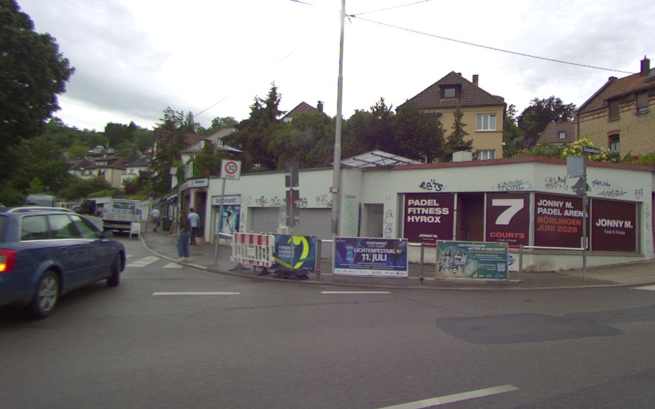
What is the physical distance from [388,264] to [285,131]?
17334 millimetres

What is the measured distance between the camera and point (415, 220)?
1522 cm

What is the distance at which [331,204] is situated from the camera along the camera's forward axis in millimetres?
15762

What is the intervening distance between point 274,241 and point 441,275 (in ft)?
14.5

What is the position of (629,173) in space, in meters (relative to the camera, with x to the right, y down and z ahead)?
(11.08, -1.09, 14.45)

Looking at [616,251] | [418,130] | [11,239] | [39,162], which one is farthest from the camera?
[39,162]

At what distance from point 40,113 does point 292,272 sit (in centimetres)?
2593

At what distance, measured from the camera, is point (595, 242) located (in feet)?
45.5

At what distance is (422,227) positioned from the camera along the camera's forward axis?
49.4 ft

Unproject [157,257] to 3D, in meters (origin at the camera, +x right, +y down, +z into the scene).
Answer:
(-5.54, 1.67, 13.99)

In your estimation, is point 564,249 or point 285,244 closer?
point 285,244

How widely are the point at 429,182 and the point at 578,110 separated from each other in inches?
1200

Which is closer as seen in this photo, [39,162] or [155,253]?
[155,253]

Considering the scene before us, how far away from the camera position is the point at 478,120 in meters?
33.6

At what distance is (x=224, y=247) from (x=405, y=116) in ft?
36.7

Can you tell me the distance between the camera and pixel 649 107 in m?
30.6

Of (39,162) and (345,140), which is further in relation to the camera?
(39,162)

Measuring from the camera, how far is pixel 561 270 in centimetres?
1210

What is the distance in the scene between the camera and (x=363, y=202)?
16750mm

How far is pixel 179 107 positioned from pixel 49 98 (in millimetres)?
49098

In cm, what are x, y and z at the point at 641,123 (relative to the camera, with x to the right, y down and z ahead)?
(2513, -624, 3142)

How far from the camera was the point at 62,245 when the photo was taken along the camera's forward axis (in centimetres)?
633

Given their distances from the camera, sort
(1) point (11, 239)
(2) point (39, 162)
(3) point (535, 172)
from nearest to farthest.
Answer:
(1) point (11, 239) → (3) point (535, 172) → (2) point (39, 162)
